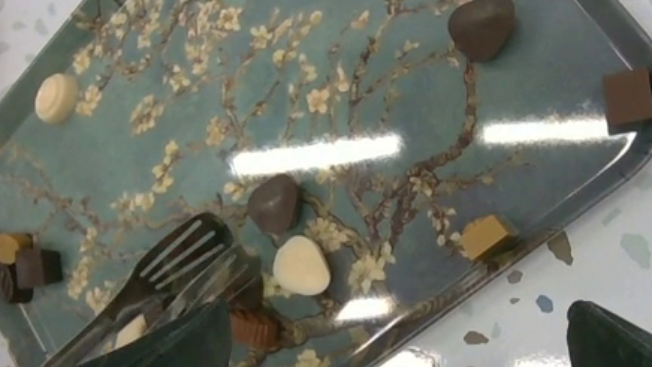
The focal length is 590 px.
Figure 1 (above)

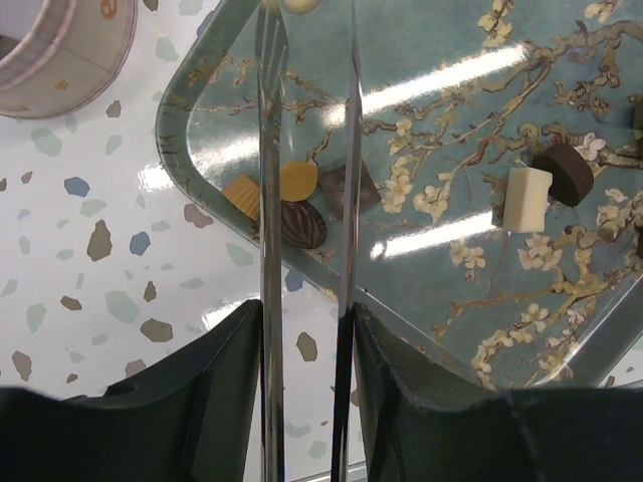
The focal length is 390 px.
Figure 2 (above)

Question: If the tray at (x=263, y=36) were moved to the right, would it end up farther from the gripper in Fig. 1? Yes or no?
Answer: no

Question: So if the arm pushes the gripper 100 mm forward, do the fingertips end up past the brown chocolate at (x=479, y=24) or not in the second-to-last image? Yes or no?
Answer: no

